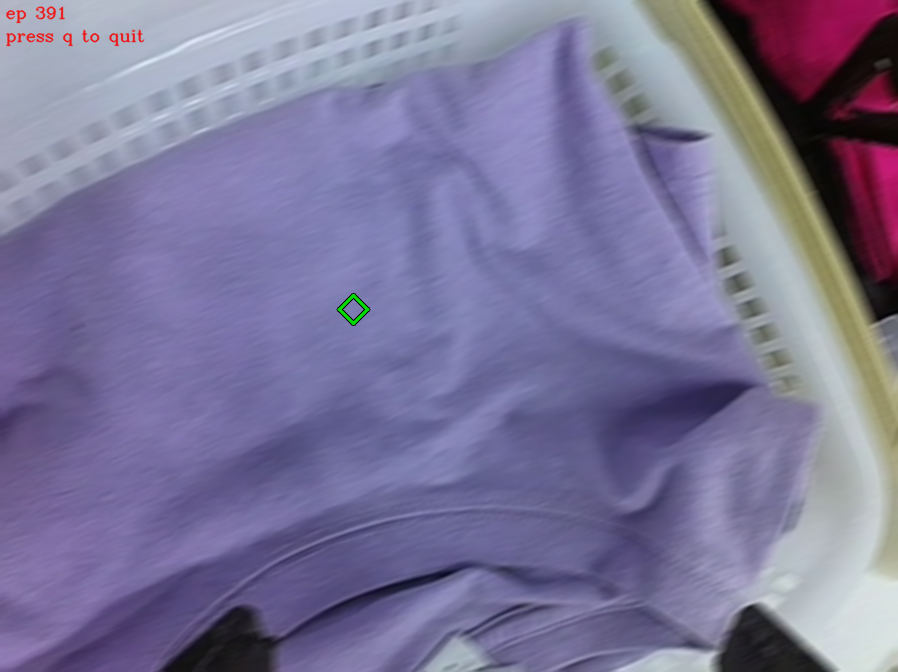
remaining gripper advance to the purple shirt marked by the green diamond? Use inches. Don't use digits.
Five inches
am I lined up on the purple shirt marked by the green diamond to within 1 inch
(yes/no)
No
